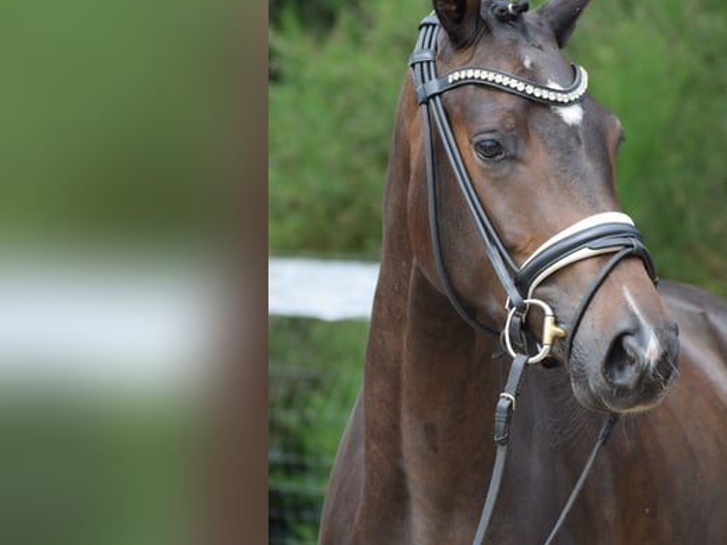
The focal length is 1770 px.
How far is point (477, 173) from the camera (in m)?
2.327
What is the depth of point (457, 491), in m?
2.487
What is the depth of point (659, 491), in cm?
280.8
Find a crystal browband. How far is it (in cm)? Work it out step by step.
Location: (506, 85)
Edge pixels: (418, 85), (586, 88)
Size in pixels = √((586 - 418)² + (88 - 85)²) = 168 px
Actual size ≈ 22.0 cm
Distance = focal length × actual size / size in pixels = 1770 × 22.0 / 168 = 231.8 cm
